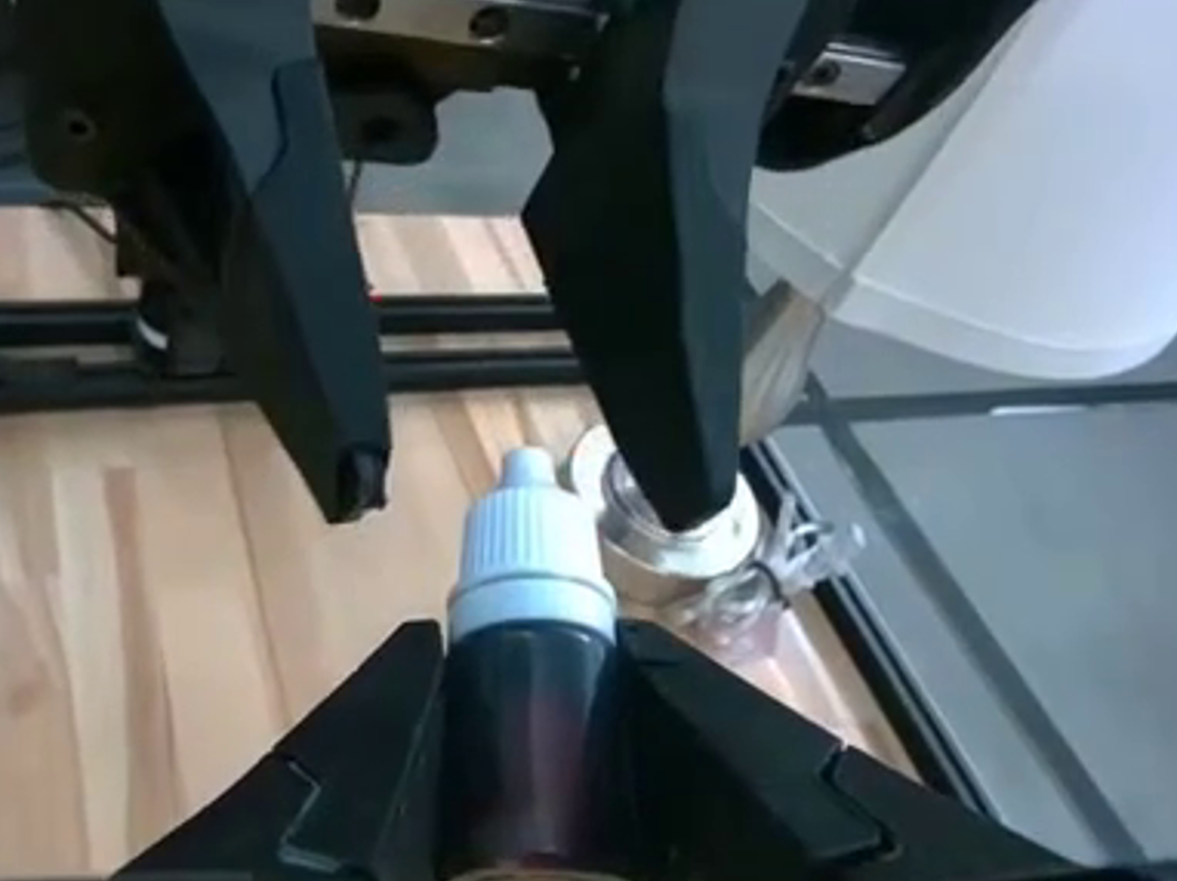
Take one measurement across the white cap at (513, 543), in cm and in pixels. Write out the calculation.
True span ≈ 1.4 cm
Edge pixels: (463, 543), (596, 543)
Span in the image = 596 − 463 = 133 px
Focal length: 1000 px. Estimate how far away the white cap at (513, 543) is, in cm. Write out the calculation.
Distance from the camera = focal length × true span ÷ span in the image = 1000 × 1.4 ÷ 133 = 10.5 cm
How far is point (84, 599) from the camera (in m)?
0.513
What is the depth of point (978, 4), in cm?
15.7
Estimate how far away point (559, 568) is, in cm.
10.0
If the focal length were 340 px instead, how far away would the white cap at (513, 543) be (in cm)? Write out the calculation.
Distance from the camera = focal length × true span ÷ span in the image = 340 × 1.4 ÷ 133 = 3.6 cm
